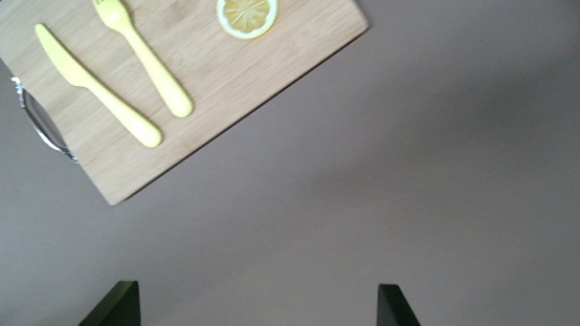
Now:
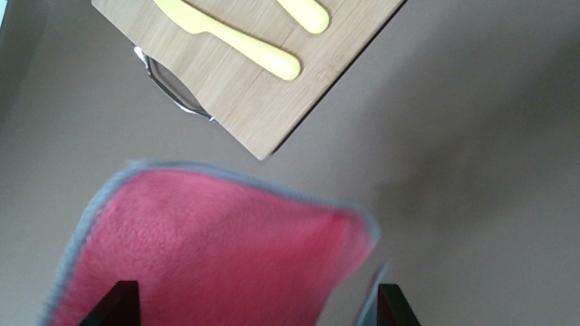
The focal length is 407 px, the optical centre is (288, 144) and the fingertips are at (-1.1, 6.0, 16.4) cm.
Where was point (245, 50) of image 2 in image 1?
[116, 113]
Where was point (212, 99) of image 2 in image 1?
[78, 143]
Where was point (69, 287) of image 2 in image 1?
out of view
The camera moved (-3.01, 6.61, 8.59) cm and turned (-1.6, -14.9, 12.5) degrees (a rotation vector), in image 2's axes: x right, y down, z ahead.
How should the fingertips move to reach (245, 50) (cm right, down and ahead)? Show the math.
In image 1: (116, 113)
Lens distortion: small
Corrected for the turn = (116, 113) rotated by (1.6, 14.9, -12.5) degrees = (226, 129)
Parallax in y = 129 - 50 = 79 px
Pixels from centre = 129 - 144 = -15 px
Depth = (focal length × move down - pixels from centre × move ahead) / parallax = (407 × 6.61 - (-15) × 8.59) / 79 = (2690.27 - (-128.85)) / 79 = 2819.12 / 79 = 35.7 cm
Right of the camera = (x - centre x) × depth / focal length = (245 - 288) × 35.7 / 407 = -3.8 cm
Down from the camera = (y - centre y) × depth / focal length = (50 - 144) × 35.7 / 407 = -8.2 cm
Offset = (right, down, depth) - fingertips = (-3.8, -8.2, 35.7) - (-1.1, 6.0, 16.4) = (-2.7, -14.2, 19.3) cm
Is that point where the fingertips would close? no
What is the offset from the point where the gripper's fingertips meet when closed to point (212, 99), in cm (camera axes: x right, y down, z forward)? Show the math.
In image 1: (78, 143)
Lens distortion: small
Corrected for the turn = (78, 143) rotated by (1.6, 14.9, -12.5) degrees = (201, 163)
Parallax in y = 163 - 99 = 64 px
Pixels from centre = 163 - 144 = 19 px
Depth = (focal length × move down - pixels from centre × move ahead) / parallax = (407 × 6.61 - 19 × 8.59) / 64 = (2690.27 - 163.21) / 64 = 2527.06 / 64 = 39.5 cm
Right of the camera = (x - centre x) × depth / focal length = (212 - 288) × 39.5 / 407 = -7.4 cm
Down from the camera = (y - centre y) × depth / focal length = (99 - 144) × 39.5 / 407 = -4.4 cm
Offset = (right, down, depth) - fingertips = (-7.4, -4.4, 39.5) - (-1.1, 6.0, 16.4) = (-6.3, -10.4, 23.1) cm
Is that point where the fingertips would close? no
